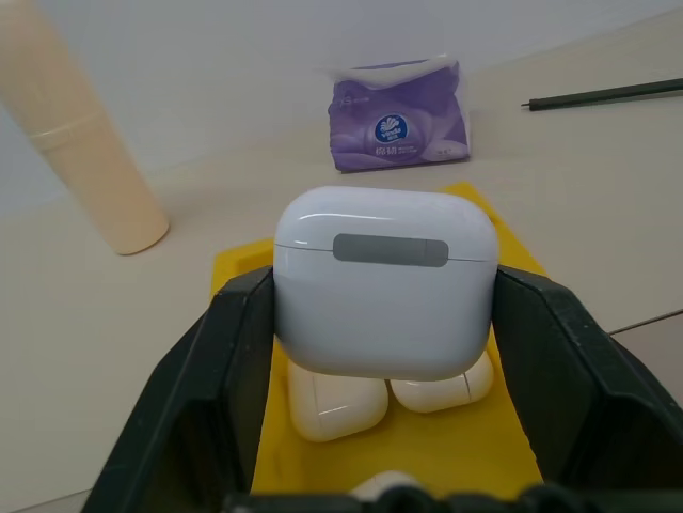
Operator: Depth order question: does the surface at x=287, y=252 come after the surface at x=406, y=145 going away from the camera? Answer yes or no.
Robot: No.
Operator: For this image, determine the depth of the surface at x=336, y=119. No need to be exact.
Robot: 335 mm.
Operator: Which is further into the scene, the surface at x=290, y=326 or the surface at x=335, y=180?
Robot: The surface at x=335, y=180.
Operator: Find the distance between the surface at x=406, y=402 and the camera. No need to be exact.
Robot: 168 mm.
